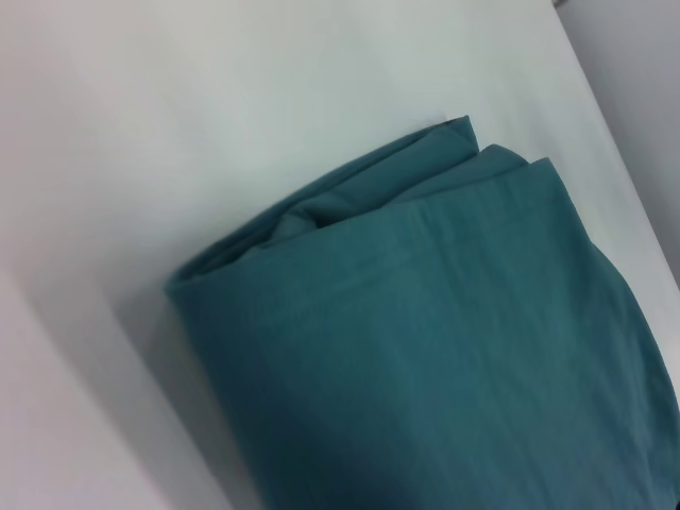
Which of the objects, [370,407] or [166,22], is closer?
[370,407]

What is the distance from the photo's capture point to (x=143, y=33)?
0.229m

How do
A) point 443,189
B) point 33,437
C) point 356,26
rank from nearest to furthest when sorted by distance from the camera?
point 33,437, point 443,189, point 356,26

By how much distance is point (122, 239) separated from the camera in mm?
196

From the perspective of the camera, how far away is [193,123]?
233 mm

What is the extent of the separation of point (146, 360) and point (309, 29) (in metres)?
0.189

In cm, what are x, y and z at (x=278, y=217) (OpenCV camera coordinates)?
(-2.1, -1.6, 24.9)

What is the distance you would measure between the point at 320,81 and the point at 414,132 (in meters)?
0.069

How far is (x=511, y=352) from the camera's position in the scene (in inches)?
10.69

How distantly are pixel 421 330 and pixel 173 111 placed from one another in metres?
0.116

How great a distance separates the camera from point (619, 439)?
1.027 feet

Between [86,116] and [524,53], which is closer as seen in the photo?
[86,116]

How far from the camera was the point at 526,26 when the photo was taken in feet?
1.850

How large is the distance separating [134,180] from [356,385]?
95mm

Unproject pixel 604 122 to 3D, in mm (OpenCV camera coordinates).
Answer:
(269, -136, 649)

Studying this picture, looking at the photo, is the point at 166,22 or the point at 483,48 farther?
the point at 483,48

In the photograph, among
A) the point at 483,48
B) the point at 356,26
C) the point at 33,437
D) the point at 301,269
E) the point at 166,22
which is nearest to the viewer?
the point at 33,437

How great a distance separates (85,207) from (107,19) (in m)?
0.072

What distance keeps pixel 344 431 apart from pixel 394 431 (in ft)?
0.060

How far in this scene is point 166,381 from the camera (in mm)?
191

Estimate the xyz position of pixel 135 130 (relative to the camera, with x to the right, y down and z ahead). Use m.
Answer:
(-0.065, -0.042, 0.213)

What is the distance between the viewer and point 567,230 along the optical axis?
0.337 metres

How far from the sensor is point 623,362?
0.334m
